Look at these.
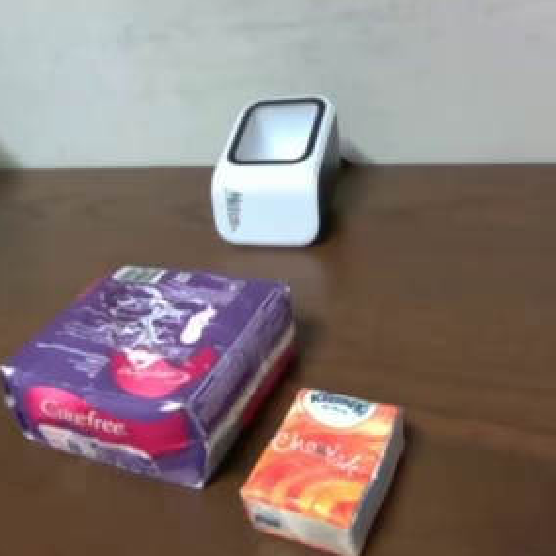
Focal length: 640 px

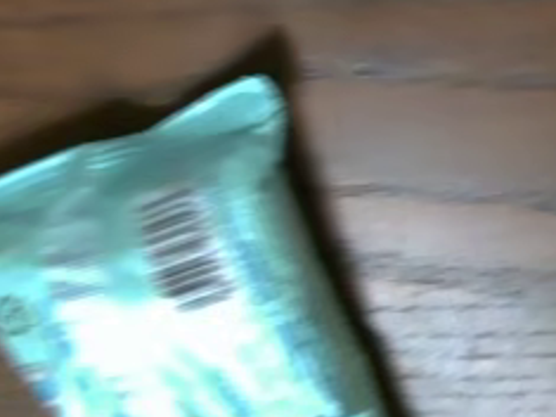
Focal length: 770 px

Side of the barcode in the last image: left.
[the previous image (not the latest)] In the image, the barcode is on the left.
